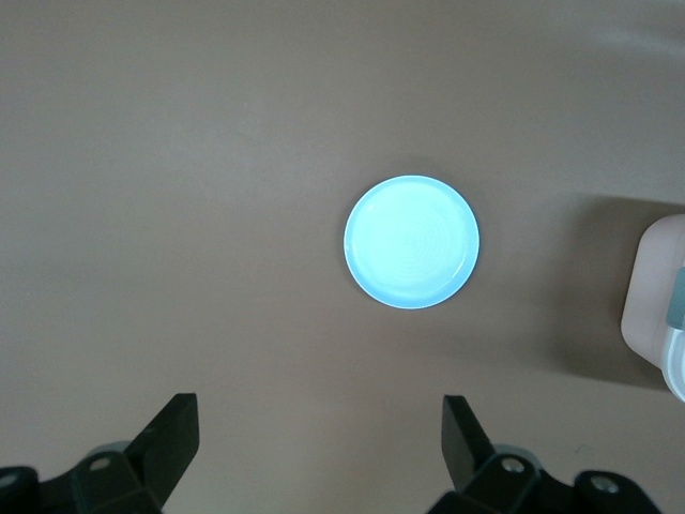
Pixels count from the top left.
I'd like the distance from the camera to the table @ (321, 439). In cm, please. Roughly is fine. Return JSON.
=> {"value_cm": 64}
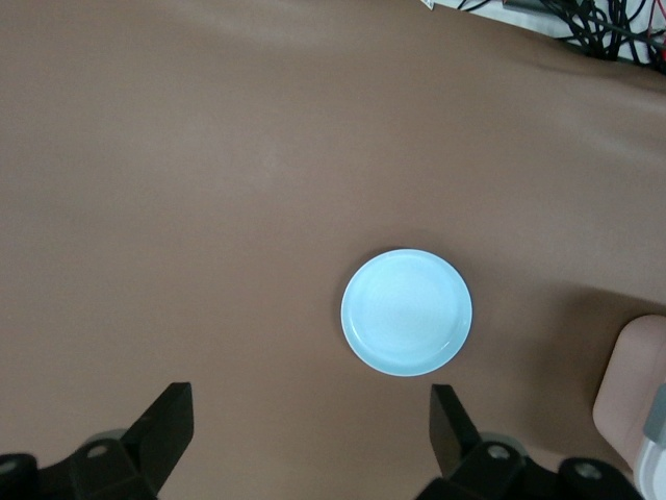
I'd like the distance from the camera to the spot at (634, 167). In cm, please. Roughly is fine. Return JSON.
=> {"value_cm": 56}
